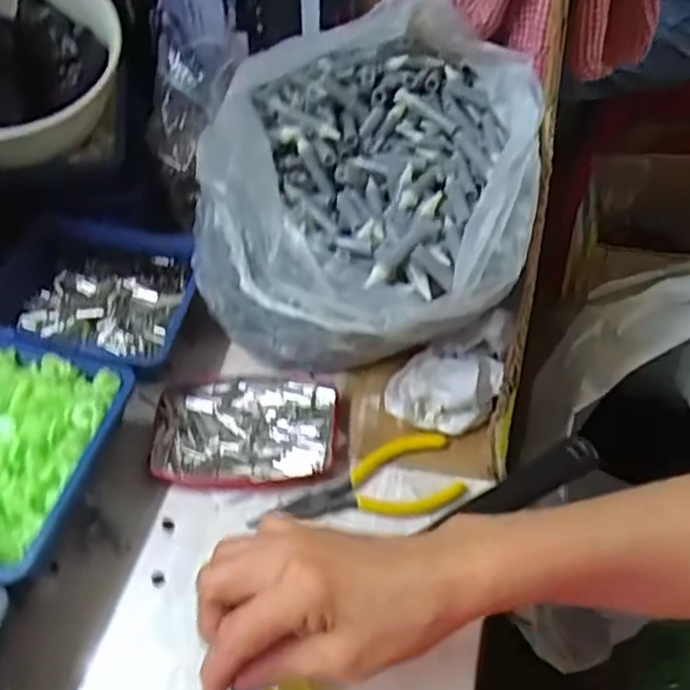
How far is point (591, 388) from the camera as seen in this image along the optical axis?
0.581 m

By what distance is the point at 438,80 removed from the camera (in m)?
0.472

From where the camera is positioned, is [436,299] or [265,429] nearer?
[436,299]

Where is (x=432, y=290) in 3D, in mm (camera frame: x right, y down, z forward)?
(50, -31, 395)

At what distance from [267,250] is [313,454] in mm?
133

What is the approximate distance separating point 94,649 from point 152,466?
0.364 feet

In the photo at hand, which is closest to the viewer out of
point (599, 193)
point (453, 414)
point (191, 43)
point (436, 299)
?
point (436, 299)

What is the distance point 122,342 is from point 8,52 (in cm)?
21.3

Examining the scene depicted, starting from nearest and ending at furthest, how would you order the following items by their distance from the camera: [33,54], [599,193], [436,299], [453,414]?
[436,299]
[453,414]
[33,54]
[599,193]

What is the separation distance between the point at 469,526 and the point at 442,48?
32.9 centimetres

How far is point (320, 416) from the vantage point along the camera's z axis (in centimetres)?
45.7

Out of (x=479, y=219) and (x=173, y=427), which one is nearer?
(x=479, y=219)

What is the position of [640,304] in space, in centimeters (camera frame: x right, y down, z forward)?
(25.3, -3.4, 59.3)

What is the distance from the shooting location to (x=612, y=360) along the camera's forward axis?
0.580 metres

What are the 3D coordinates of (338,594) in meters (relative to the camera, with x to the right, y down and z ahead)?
(-0.002, 0.100, 0.275)

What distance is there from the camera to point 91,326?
0.490 m

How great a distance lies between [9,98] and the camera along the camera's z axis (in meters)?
0.467

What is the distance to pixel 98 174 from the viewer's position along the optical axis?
1.641ft

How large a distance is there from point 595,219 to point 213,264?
85.8 cm

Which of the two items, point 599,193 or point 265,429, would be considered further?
point 599,193

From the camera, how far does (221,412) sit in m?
0.468

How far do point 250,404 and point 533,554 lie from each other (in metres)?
0.233

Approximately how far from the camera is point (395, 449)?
430 mm
